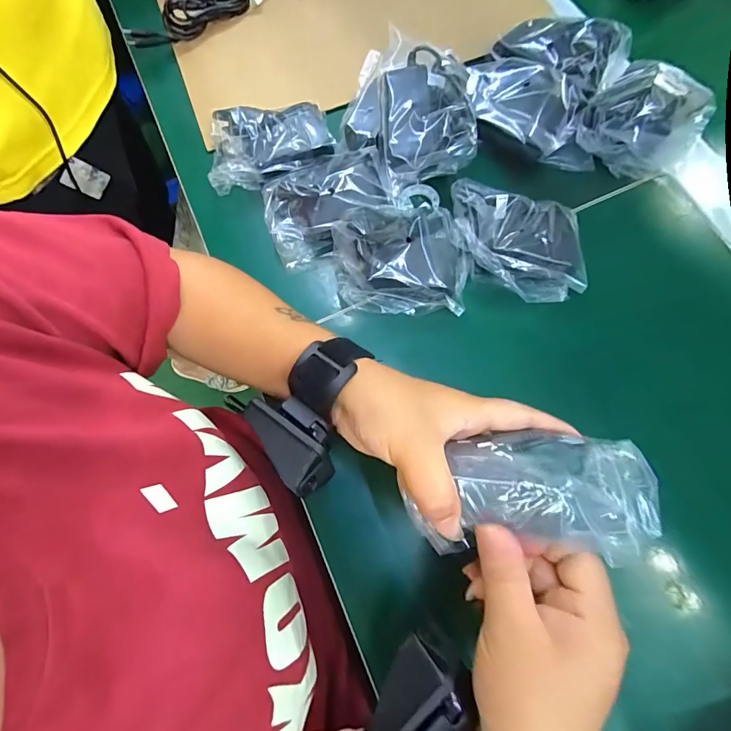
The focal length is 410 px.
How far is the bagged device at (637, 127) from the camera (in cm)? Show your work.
Edges: (686, 72), (607, 169)
True size ≈ 10.6 cm
Size in the image = √((686 − 607)² + (169 − 72)²) = 125 px
Distance = focal length × true size ÷ size in the image = 410 × 10.6 ÷ 125 = 34.8 cm
